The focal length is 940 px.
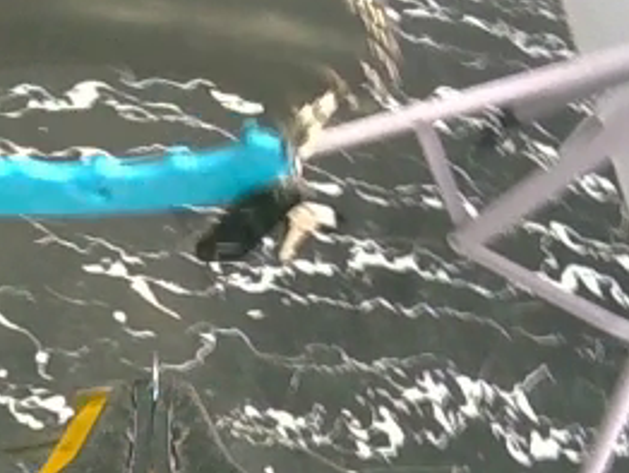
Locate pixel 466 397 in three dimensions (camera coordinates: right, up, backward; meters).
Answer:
(0.104, -0.112, -0.675)

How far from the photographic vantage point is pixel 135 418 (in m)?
0.123

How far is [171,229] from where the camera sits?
597mm

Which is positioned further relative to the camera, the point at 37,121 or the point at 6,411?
the point at 37,121

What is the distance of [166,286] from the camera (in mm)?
573

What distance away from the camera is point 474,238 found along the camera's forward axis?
0.675 metres

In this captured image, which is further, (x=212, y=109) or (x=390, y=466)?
(x=212, y=109)

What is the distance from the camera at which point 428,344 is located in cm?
67.8

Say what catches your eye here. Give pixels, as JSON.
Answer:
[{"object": "keyring", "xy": [253, 222]}, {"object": "blue strap", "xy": [92, 176]}]

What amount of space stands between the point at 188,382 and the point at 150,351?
0.096 ft

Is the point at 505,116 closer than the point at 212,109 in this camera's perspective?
No

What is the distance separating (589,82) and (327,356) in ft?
0.740

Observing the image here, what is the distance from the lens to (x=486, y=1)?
947 mm

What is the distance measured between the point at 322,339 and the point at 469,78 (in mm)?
345

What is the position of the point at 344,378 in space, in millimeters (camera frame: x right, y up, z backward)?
(18, -92, -619)

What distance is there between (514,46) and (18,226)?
0.562 metres

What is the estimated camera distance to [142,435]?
115mm

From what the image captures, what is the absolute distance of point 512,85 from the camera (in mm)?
554
